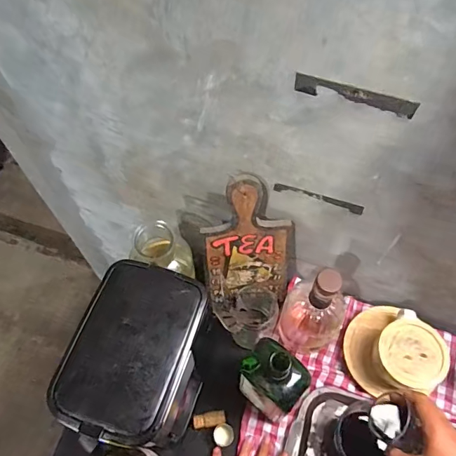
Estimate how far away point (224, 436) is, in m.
0.639
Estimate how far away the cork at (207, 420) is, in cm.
65.7
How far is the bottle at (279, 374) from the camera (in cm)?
58.3
